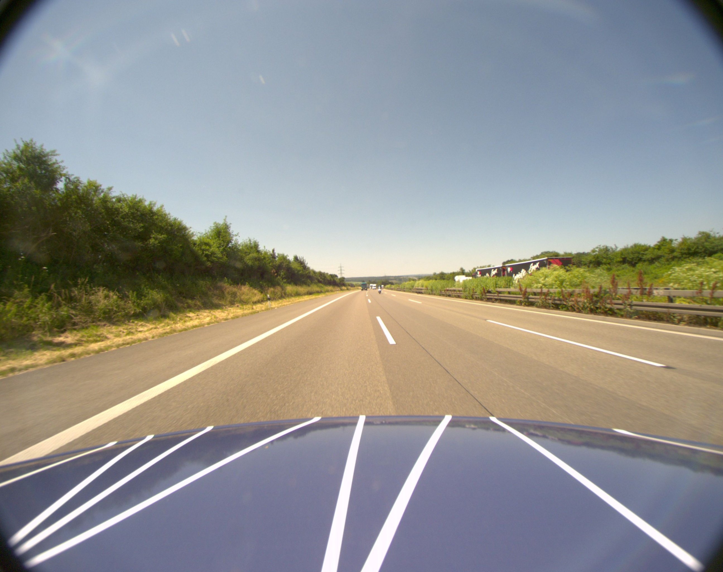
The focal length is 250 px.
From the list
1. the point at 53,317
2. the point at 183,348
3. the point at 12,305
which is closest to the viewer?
the point at 183,348

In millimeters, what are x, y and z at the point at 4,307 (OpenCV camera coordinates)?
(-11229, 566, 7947)

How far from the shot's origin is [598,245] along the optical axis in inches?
1559

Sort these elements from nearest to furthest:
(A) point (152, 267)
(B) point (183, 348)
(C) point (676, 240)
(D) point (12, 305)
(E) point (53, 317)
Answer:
1. (B) point (183, 348)
2. (D) point (12, 305)
3. (E) point (53, 317)
4. (A) point (152, 267)
5. (C) point (676, 240)

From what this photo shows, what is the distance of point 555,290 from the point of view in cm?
1405

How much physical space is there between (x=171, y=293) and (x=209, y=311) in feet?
7.55

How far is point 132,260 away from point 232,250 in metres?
11.4

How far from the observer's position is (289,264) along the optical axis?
4680 centimetres

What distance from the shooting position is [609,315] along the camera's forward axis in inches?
405

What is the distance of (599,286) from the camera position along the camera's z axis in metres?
11.2

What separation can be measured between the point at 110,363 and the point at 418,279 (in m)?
47.6

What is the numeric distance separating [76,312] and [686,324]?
21591 mm

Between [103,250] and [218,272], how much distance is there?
10985 mm

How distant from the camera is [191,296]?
1657 centimetres

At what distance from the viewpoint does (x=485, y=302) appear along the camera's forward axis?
20012 millimetres

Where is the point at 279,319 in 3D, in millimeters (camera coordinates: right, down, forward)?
(-4525, 1632, 13778)

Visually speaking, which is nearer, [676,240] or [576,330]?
[576,330]

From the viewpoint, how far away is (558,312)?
41.6 feet

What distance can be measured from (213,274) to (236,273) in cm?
382

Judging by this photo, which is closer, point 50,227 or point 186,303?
point 50,227

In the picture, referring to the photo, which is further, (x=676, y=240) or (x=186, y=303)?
(x=676, y=240)

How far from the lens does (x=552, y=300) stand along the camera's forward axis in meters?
13.3

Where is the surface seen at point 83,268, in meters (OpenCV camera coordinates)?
(-12.82, -0.92, 11.64)
